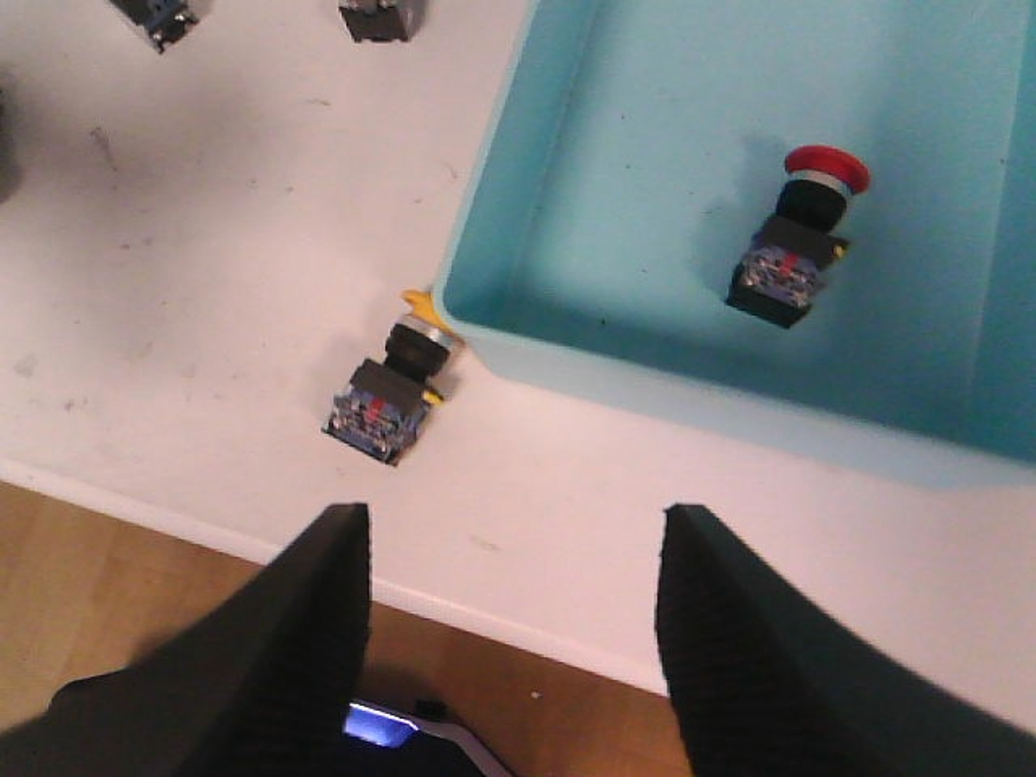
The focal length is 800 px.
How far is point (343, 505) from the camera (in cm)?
11.0
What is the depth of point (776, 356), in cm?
38.5
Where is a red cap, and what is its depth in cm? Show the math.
Position in the image: (829, 161)
Opposite edges: (790, 153), (870, 179)
Size in the image = √((870 − 790)² + (179 − 153)²) = 84 px
True size ≈ 3.8 cm
Depth = focal length × true size / size in the image = 800 × 3.8 / 84 = 36.2 cm
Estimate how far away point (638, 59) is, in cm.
42.3
